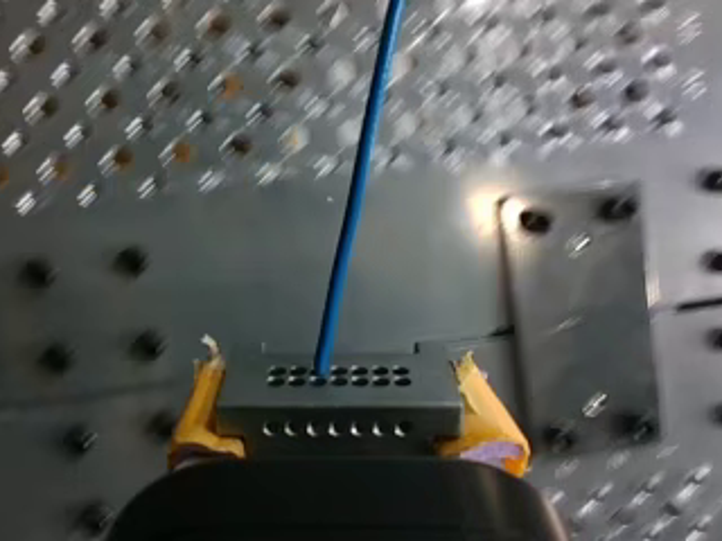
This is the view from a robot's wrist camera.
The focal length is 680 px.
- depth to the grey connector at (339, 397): 11.9 cm.
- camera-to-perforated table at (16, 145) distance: 21.8 cm.
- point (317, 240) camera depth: 23.5 cm.
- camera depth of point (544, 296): 24.4 cm.
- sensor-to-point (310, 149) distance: 23.1 cm.
